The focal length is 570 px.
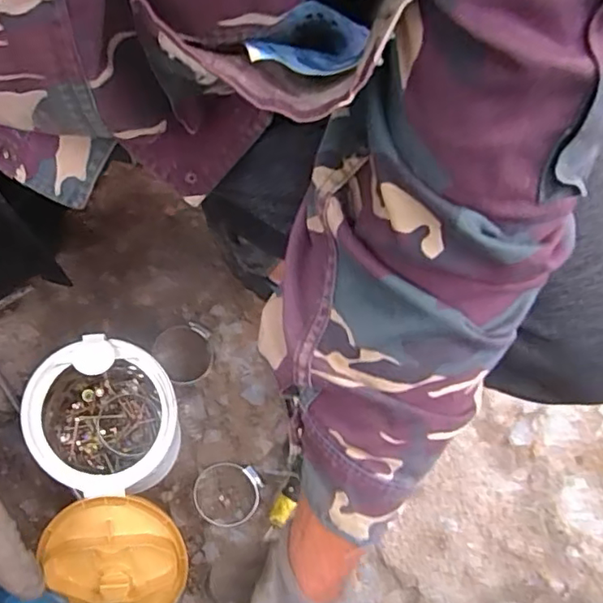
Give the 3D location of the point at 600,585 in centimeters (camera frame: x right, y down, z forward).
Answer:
(30.3, 30.2, 62.1)

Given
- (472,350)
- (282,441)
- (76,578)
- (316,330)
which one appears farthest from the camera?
(282,441)

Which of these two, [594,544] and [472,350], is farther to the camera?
[594,544]

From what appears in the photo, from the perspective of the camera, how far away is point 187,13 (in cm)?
22.2

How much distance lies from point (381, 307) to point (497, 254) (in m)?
0.07

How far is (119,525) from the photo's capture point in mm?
444

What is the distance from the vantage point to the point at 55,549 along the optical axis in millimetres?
422

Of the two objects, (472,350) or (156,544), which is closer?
(472,350)

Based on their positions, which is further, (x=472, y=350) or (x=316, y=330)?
(x=316, y=330)

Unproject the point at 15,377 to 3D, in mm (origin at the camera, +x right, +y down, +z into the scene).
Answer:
(-323, 87, 591)

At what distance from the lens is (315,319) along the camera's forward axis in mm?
353

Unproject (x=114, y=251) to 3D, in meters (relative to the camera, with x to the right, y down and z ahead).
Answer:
(-0.226, -0.054, 0.668)

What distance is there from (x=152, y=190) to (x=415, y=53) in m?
0.53

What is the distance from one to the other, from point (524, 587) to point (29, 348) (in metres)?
0.59

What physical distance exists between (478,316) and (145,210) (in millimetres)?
491

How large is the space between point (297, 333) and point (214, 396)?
31.9cm

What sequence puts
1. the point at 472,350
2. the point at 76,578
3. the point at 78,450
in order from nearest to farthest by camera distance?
the point at 472,350 → the point at 76,578 → the point at 78,450

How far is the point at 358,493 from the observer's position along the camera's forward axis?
1.177ft

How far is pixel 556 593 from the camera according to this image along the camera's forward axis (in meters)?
0.61

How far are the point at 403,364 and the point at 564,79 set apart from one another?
0.15 meters

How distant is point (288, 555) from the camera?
0.40 m

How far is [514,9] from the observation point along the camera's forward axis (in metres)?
0.22

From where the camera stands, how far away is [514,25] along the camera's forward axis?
0.22 meters
